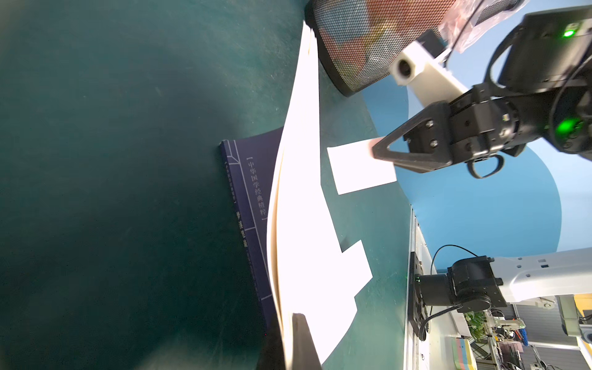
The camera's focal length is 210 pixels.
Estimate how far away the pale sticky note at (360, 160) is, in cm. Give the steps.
Actual size ≈ 5.4 cm
Edges: (356, 142), (367, 188)
Size in pixels = √((367 − 356)² + (188 − 142)²) = 47 px
Depth = focal length × actual size / size in pixels = 210 × 5.4 / 47 = 24.1 cm
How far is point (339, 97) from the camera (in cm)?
39.2
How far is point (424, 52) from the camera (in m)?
0.234
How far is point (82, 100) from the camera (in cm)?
10.3
